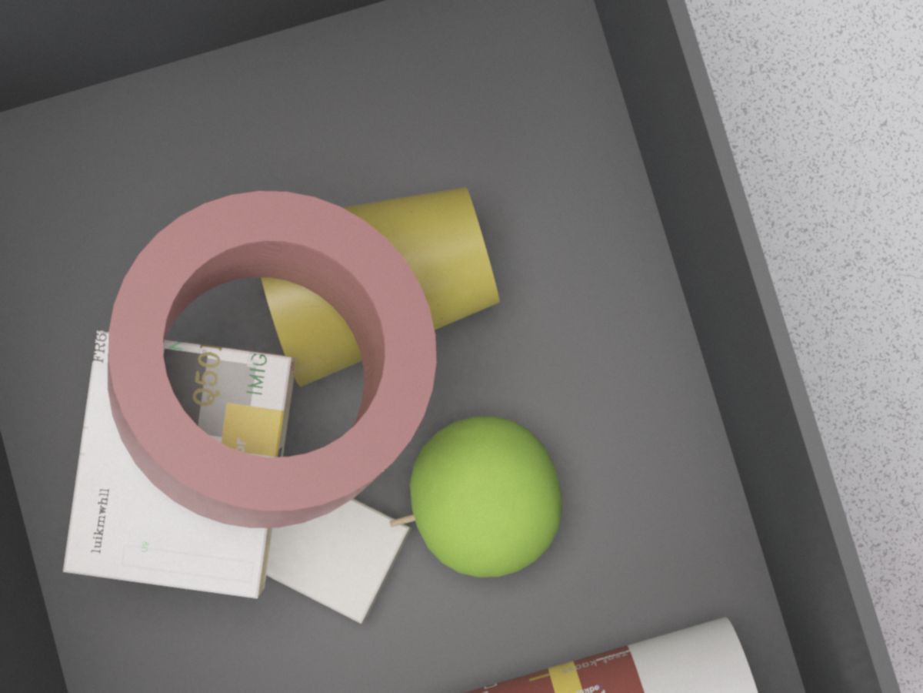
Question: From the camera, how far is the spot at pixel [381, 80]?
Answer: 72.1 cm

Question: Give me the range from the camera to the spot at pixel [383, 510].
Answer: 70.2 cm

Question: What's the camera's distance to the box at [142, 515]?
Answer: 62.2 cm

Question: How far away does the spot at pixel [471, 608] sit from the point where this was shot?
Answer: 69.7 cm

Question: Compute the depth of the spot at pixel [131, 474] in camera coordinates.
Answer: 62.2 cm

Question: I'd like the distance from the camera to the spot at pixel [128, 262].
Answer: 71.6 cm

